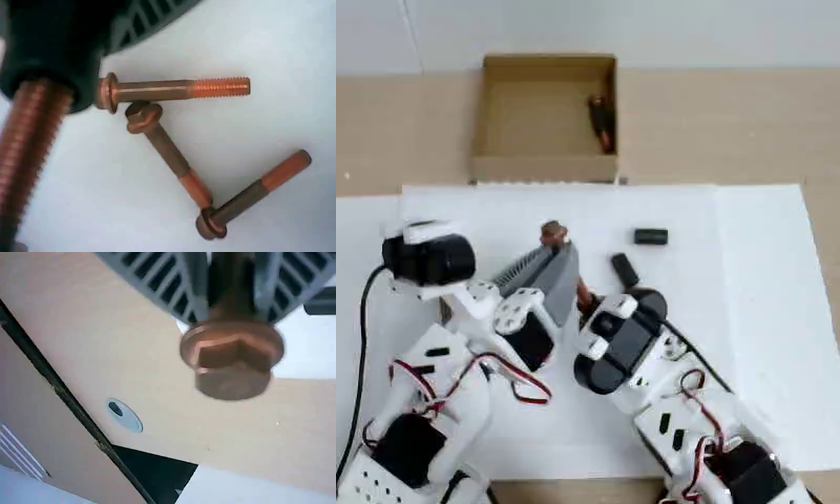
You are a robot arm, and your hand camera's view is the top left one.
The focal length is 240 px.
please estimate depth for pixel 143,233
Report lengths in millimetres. 209
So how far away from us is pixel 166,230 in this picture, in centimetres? 21.1
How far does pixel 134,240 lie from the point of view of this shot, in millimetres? 207
